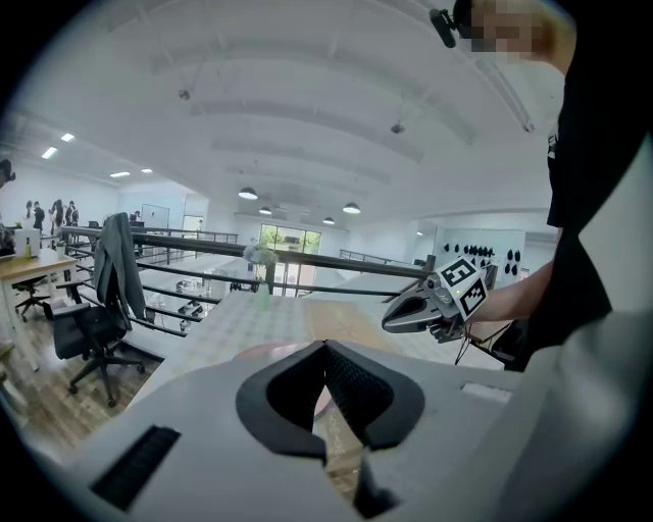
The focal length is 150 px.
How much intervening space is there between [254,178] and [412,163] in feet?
15.132

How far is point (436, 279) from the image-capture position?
0.820ft

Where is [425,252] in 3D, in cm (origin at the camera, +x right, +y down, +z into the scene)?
(295.6, -32.0, 412.7)

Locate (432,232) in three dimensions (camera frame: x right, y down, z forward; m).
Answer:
(3.117, -0.891, 4.004)

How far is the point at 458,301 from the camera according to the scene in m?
0.192

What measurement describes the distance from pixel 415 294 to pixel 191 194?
21.125 ft

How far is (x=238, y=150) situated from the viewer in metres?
3.229

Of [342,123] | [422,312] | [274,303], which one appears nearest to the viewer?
[422,312]

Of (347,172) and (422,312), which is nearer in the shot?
(422,312)

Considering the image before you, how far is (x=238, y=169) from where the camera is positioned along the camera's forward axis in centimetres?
396.9

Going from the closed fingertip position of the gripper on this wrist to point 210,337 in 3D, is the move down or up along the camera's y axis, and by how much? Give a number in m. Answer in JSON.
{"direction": "down", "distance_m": 0.195}

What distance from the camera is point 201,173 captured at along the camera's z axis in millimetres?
3680

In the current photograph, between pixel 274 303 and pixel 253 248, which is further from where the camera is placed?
pixel 274 303

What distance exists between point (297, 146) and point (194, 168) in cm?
340.2

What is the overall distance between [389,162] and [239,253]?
399.2cm

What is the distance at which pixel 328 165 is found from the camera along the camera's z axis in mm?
3808

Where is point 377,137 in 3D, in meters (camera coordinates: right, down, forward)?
(1.038, -2.592, 2.571)

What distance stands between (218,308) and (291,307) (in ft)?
1.166

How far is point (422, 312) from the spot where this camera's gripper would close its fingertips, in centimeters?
21.2

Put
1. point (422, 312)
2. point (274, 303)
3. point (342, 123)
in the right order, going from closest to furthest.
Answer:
point (422, 312) < point (274, 303) < point (342, 123)

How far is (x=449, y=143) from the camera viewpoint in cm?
207.6

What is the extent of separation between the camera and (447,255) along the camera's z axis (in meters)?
3.846

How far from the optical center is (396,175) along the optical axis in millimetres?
3711

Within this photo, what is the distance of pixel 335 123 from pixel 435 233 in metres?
3.867

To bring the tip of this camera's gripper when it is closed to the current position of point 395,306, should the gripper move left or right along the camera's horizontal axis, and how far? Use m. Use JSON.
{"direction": "right", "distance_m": 0.131}

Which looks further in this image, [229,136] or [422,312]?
[229,136]

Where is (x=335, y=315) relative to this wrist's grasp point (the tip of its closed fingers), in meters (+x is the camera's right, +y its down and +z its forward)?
(0.038, 0.221, 0.671)
